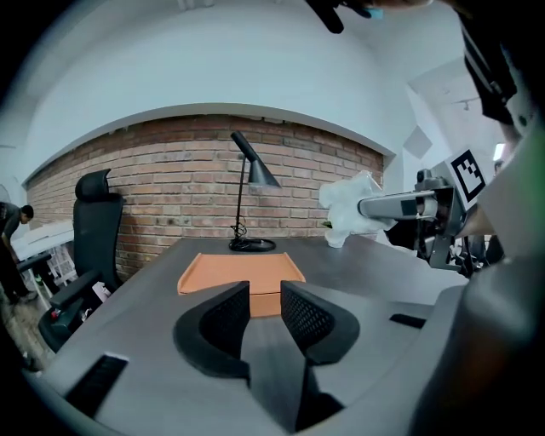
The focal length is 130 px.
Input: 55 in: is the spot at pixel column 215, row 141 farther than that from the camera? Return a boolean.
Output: False
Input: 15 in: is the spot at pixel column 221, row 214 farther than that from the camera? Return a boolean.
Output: True
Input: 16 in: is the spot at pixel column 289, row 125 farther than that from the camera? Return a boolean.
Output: True
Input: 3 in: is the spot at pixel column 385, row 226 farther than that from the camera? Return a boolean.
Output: True
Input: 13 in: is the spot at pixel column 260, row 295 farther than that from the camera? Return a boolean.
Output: False
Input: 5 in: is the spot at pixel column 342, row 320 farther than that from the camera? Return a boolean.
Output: False
